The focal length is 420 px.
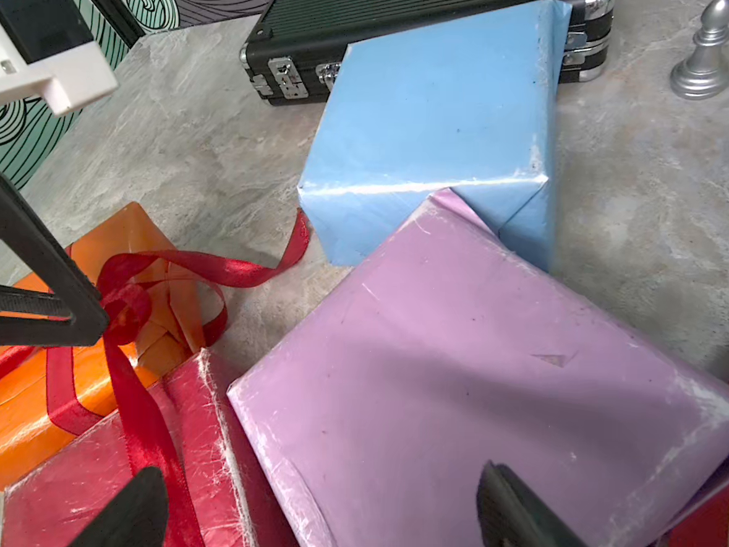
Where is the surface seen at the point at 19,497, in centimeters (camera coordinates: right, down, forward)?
(-17.8, 10.7, 19.8)

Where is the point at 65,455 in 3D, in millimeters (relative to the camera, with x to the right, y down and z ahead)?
(-156, 88, 203)

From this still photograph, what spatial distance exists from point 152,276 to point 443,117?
0.198m

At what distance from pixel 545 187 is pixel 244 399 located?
6.53 inches

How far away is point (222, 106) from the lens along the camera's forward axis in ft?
1.523

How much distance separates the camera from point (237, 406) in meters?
0.188

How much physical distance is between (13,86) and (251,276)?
0.606 feet

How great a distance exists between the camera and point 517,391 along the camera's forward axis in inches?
6.30

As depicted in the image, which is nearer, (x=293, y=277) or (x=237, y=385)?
(x=237, y=385)

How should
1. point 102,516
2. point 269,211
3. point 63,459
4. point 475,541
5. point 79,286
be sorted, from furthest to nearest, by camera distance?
point 269,211, point 63,459, point 79,286, point 475,541, point 102,516

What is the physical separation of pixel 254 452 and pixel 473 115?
7.63 inches

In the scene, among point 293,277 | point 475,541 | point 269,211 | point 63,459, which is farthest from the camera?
point 269,211

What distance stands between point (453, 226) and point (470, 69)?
4.04 inches

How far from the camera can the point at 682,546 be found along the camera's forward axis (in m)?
0.190

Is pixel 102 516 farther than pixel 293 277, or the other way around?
pixel 293 277

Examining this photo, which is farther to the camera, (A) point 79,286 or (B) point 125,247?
(B) point 125,247

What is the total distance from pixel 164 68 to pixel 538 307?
0.608 m

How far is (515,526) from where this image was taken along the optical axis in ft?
0.277

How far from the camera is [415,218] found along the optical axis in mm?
211

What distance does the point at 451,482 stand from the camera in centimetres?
15.1

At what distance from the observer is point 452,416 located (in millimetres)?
161

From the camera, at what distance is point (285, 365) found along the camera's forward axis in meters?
0.191

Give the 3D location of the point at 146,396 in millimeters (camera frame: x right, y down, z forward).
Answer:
(-105, 55, 191)
